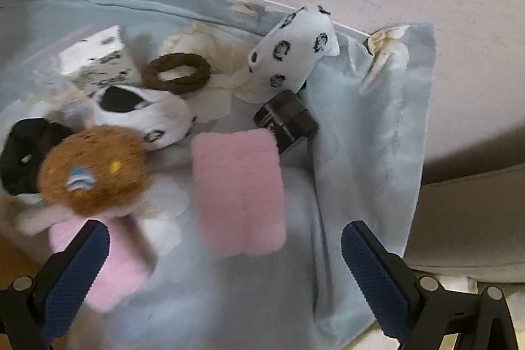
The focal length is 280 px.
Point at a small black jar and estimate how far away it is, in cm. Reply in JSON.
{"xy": [286, 121], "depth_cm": 13.4}
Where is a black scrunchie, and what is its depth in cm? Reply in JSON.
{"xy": [29, 157], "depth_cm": 12.1}
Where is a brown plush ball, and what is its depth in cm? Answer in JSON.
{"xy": [92, 171], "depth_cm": 10.4}
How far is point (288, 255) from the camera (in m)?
0.149
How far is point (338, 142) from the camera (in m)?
0.155
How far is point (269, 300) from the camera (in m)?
0.143
